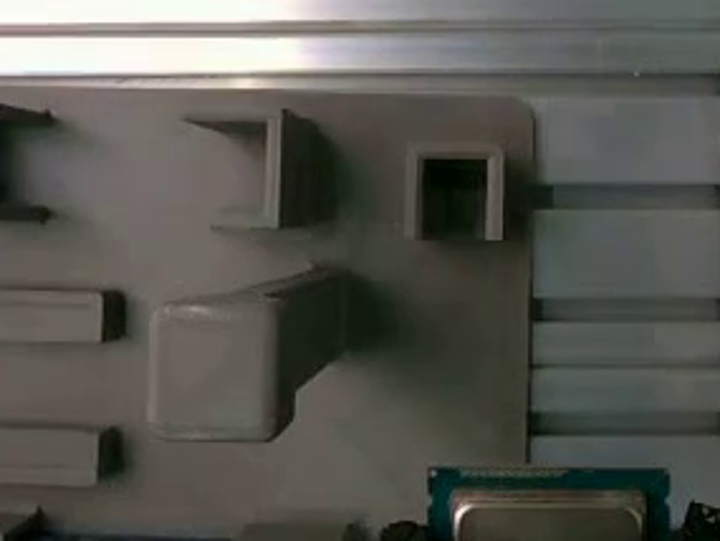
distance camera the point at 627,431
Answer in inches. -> approximately 13.8 inches
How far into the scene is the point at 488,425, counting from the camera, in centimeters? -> approximately 35.2 centimeters
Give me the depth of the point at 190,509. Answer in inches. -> approximately 14.4 inches
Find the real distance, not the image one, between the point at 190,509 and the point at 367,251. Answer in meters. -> approximately 0.109 meters
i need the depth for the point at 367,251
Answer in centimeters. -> approximately 35.4 centimeters
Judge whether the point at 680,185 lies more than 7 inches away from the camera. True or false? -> true
